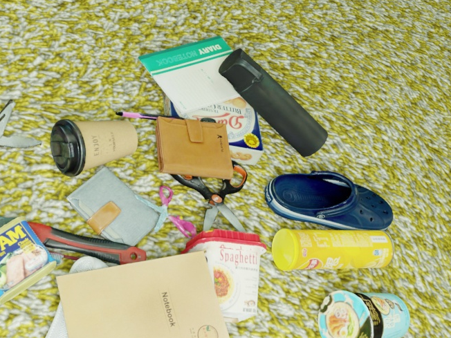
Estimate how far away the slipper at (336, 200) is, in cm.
116.4
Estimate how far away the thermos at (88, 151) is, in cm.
103.8
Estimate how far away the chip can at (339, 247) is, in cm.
110.8
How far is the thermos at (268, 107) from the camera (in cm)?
118.5
